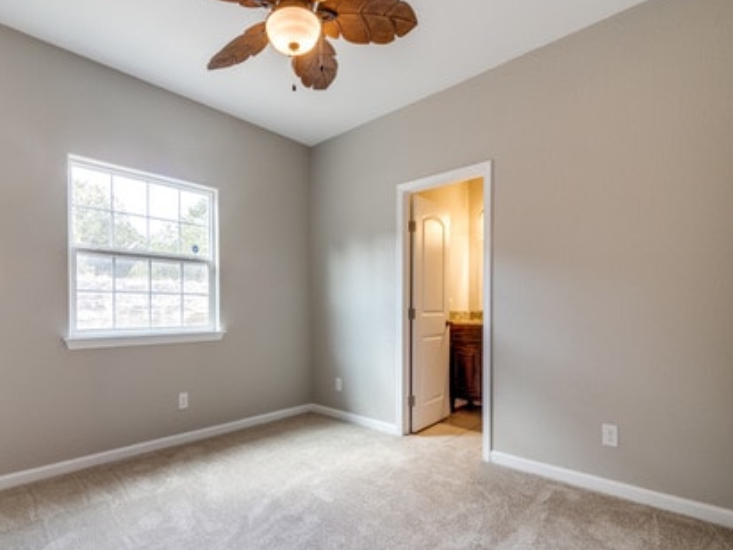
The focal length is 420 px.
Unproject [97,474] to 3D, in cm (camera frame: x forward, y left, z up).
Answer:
(248, 174, -129)

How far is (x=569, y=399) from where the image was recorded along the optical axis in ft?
8.45

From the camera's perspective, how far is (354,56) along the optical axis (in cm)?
288

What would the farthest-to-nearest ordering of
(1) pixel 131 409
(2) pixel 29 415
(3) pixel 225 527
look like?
(1) pixel 131 409 > (2) pixel 29 415 > (3) pixel 225 527

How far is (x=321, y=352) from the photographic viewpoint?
13.5 feet

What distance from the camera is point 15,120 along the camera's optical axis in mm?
2515

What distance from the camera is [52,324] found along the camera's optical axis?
2532 millimetres

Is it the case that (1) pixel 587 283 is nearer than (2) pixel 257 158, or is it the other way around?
(1) pixel 587 283

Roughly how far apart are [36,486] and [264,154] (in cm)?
306

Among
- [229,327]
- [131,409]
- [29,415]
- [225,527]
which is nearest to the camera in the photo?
[225,527]

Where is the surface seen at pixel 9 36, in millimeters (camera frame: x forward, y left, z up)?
(2540, 2129, 1389)

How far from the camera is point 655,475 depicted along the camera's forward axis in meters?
2.25

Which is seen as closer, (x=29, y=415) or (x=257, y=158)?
(x=29, y=415)

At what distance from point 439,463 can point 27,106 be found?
3.48 metres

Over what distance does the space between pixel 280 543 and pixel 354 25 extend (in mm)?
2373

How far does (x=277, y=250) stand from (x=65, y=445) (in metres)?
2.26

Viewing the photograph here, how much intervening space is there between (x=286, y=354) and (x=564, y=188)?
267 centimetres

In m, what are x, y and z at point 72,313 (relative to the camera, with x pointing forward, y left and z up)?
(2.64, 1.94, -0.27)

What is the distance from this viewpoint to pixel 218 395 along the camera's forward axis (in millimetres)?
3389

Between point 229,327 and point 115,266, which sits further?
point 229,327

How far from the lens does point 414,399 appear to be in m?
3.55

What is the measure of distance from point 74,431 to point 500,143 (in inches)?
134

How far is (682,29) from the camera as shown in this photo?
2390mm
